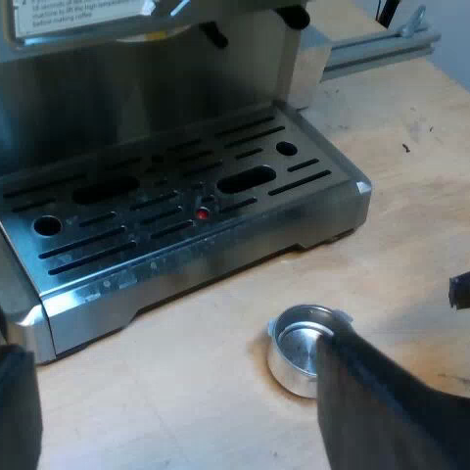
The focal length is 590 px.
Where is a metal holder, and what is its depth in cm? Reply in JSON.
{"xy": [300, 346], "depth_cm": 42.8}
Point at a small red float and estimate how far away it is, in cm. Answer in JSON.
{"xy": [203, 211], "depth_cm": 45.7}
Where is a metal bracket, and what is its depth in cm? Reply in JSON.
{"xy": [380, 49], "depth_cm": 71.1}
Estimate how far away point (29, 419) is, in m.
0.111
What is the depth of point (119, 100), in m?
0.456
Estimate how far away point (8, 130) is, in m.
0.422
